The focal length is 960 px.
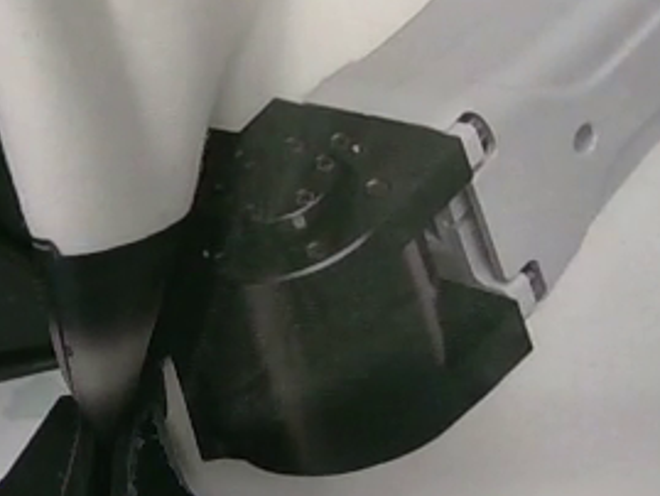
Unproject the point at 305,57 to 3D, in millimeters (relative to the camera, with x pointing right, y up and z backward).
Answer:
(-5, 35, -179)

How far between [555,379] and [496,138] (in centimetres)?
4.2

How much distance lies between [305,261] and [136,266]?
0.112 ft

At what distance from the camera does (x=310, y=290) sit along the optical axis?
0.153 metres

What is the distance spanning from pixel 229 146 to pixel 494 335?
5.6cm

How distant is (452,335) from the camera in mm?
157

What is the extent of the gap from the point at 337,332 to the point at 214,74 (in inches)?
2.15

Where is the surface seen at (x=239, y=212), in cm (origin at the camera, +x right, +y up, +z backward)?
(-1.6, 0.6, -16.3)

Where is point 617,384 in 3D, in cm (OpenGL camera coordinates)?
(4.7, -2.3, -16.9)

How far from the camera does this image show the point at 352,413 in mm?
155

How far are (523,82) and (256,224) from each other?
48mm

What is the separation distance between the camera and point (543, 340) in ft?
0.552

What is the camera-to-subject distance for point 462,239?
0.158m

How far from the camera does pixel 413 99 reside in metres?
0.164

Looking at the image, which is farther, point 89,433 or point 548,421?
point 548,421

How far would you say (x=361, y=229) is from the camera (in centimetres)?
15.6

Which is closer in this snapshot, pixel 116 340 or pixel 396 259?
pixel 116 340

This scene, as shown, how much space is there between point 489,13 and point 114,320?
0.279 feet

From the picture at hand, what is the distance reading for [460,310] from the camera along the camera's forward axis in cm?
15.7

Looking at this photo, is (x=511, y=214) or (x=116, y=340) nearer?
(x=116, y=340)

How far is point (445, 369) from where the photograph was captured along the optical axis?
0.514ft
